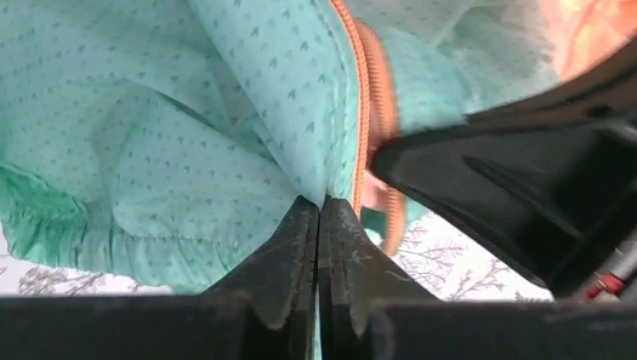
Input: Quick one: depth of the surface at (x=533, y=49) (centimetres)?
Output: It's roughly 27.4 cm from the lens.
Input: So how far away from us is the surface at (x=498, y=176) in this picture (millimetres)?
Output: About 185 mm.
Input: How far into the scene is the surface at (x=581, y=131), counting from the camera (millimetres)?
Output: Close to 171 mm.
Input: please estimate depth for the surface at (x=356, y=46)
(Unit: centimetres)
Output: Roughly 15.0 cm.
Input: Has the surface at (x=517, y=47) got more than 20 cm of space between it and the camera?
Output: yes
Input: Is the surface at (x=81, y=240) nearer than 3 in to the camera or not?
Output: no
